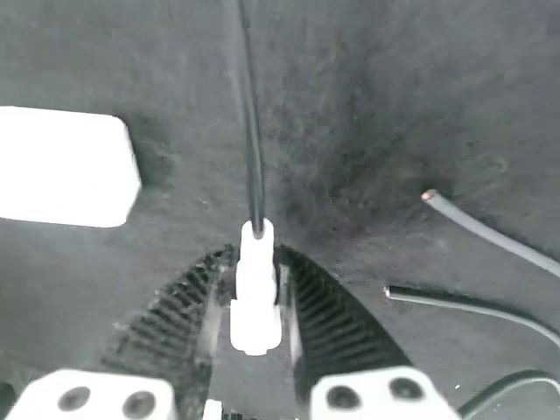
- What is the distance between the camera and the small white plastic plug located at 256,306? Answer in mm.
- 126 mm
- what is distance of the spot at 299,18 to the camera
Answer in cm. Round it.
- 10 cm
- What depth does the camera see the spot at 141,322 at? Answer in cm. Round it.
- 10 cm
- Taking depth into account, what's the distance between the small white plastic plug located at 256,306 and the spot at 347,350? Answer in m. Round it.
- 0.04 m
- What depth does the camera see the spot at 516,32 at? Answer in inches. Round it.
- 4 in
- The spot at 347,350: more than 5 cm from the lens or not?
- yes
